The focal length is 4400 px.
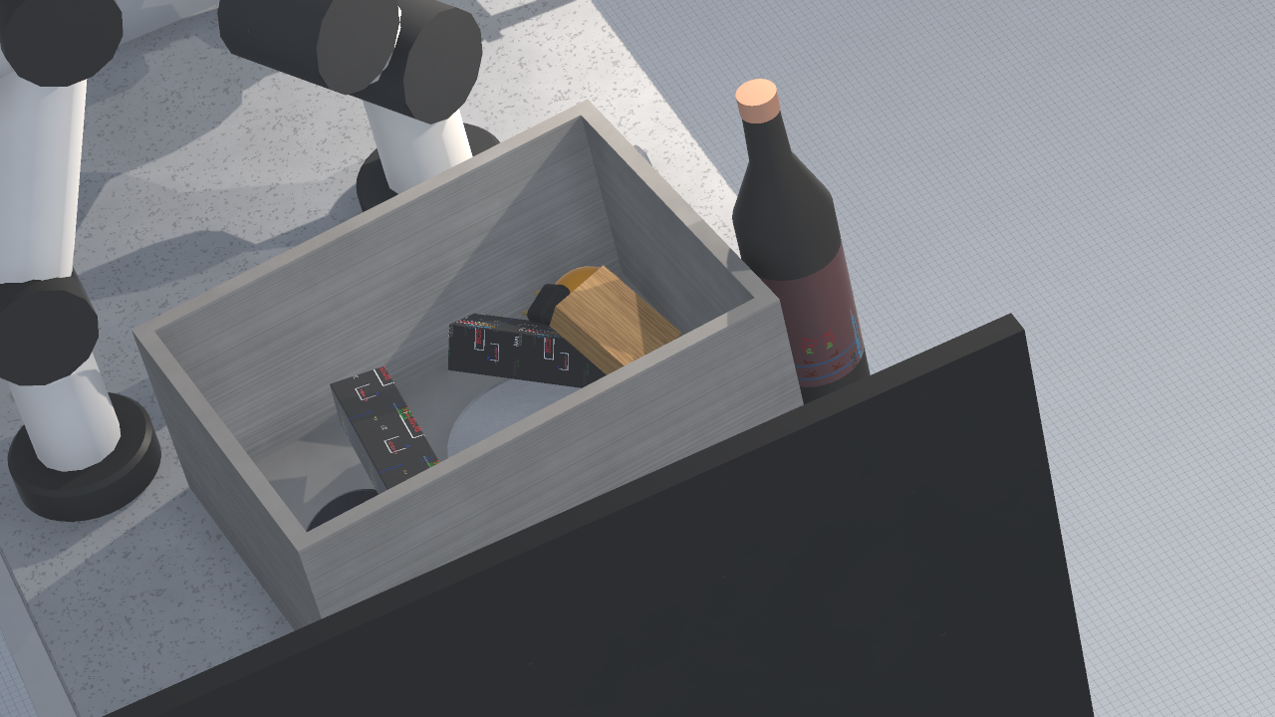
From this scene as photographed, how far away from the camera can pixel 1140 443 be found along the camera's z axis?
4525 mm

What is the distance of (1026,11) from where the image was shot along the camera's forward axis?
16.634 feet

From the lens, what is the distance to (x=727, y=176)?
195.19 inches

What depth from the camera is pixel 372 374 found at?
335.8cm

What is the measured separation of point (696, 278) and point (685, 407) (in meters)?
0.14

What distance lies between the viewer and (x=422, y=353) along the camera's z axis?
3.47m

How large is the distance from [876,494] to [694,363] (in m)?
0.27

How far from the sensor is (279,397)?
3418 mm

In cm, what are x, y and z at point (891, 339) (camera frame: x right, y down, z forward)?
(27.1, -2.1, 471.2)

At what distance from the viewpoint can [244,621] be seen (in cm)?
332.0

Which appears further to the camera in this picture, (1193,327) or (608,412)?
(1193,327)

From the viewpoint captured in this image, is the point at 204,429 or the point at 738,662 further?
the point at 204,429

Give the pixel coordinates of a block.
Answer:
[611,323]

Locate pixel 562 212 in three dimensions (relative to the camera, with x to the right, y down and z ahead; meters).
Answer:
(-0.059, -0.115, 3.457)

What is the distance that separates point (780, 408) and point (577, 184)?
0.950ft

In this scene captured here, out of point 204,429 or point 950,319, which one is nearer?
point 204,429

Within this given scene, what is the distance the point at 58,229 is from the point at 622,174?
0.43 meters

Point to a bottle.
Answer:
[797,249]

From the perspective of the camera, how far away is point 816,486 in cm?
295.8
